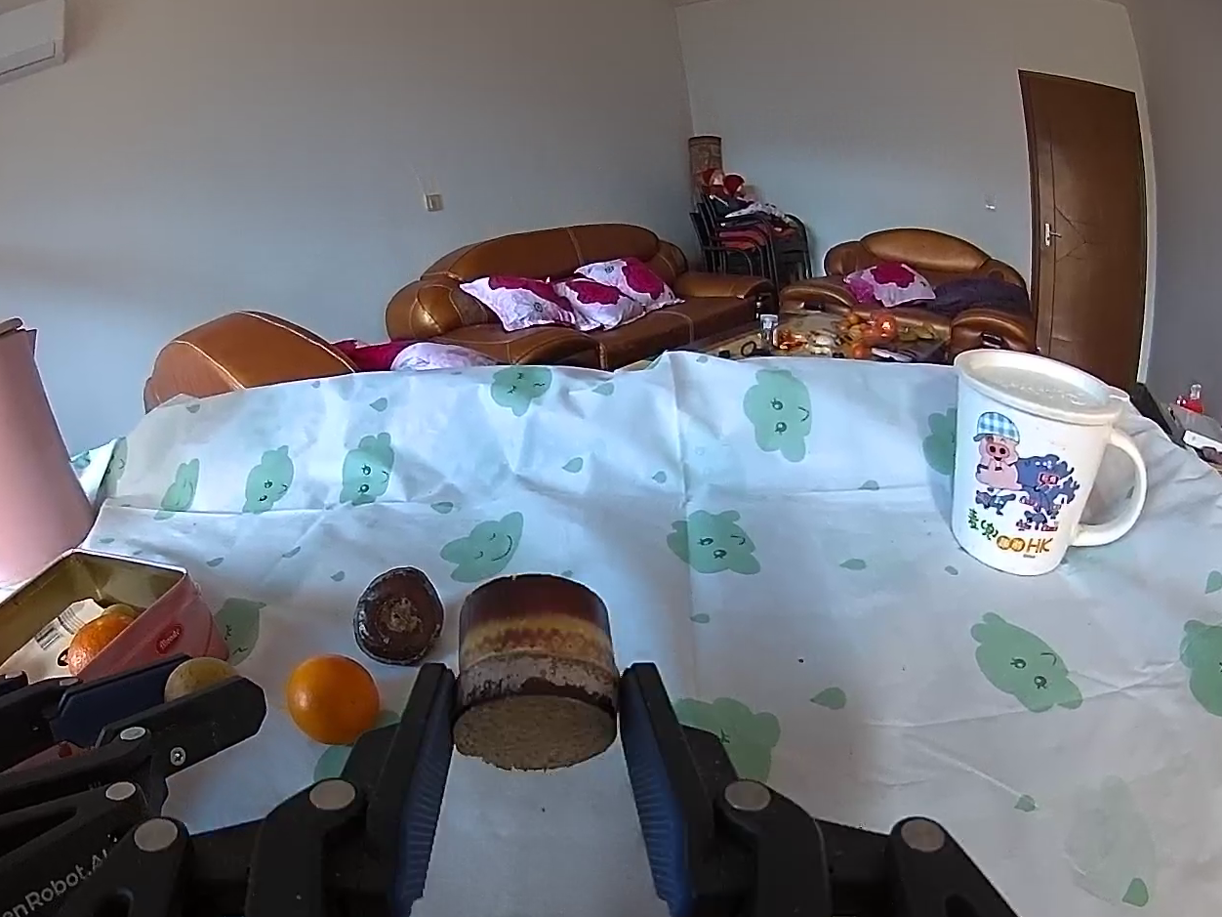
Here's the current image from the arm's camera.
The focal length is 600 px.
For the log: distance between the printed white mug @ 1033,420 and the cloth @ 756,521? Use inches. 6.3 inches
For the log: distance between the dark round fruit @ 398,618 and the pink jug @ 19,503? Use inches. 15.8 inches
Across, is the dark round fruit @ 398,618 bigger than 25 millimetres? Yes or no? yes
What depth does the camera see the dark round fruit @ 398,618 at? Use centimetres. 24.8 centimetres
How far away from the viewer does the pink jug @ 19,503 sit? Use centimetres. 36.8 centimetres
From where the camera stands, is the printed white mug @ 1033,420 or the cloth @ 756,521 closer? the printed white mug
